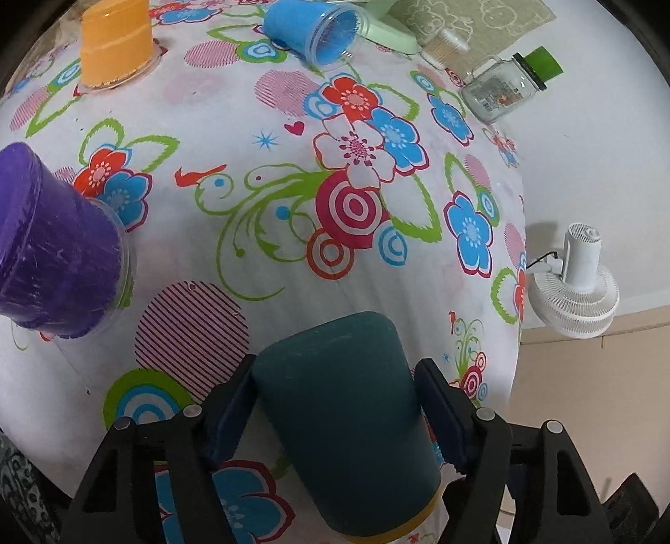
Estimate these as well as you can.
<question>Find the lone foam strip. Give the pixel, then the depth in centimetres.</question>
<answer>I'd need a view that shows the lone foam strip, and this one doesn't.</answer>
<question>Let me know the depth of the flowered tablecloth at pixel (x=290, y=231). Use a full sentence.</question>
<answer>The distance from the camera to the flowered tablecloth at pixel (x=290, y=231) comes out to 14.7 centimeters.</answer>
